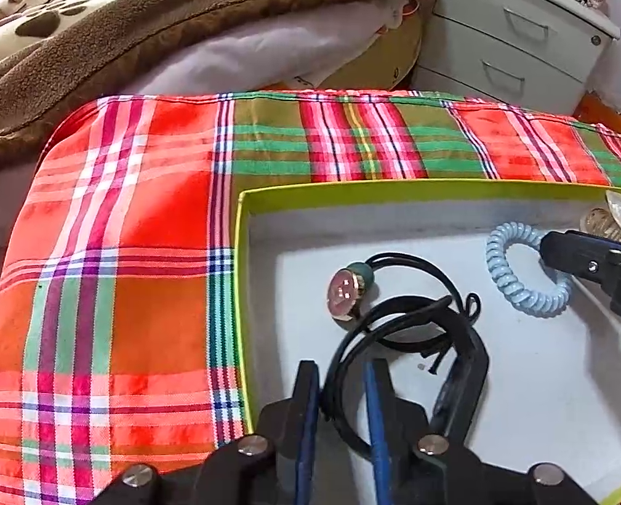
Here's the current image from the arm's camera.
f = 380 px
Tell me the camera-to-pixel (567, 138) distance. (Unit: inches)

roughly 10.3 inches

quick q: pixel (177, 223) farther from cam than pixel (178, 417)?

yes

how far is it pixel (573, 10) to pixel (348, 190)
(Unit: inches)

roughly 30.5 inches

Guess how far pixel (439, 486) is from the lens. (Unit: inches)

roughly 2.4 inches

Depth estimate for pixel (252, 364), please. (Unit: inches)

roughly 4.9 inches

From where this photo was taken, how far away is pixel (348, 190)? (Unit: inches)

roughly 6.2 inches

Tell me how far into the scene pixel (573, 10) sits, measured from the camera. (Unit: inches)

roughly 20.0 inches

